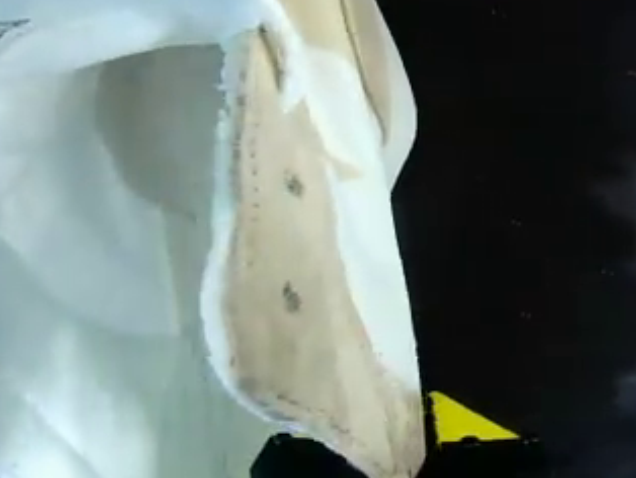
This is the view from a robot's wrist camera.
3D dist pixel 555,183 to pixel 616,292:
1.8 inches
real distance pixel 616,144 to pixel 596,225:
1.3 inches
pixel 477,254 depth:
5.5 inches
